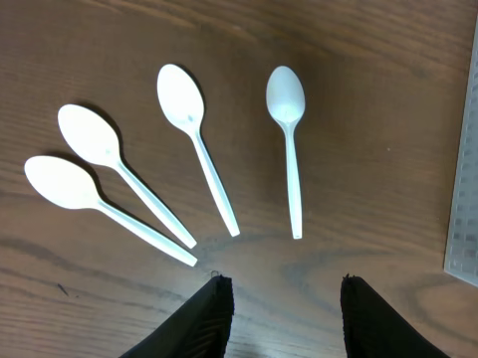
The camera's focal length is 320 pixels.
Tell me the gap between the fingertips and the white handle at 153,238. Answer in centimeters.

The white handle at 153,238 is 23.0 cm away.

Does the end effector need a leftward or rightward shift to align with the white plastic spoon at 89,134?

left

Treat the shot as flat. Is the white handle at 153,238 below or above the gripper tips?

The white handle at 153,238 appears above the gripper tips in the shot.

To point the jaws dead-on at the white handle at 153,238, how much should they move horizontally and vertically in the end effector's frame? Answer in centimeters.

The gripper should go 11.7 cm to the left and 10.5 cm down.

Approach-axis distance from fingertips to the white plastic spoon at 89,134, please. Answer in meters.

Roughly 0.209 m ahead of the tips.

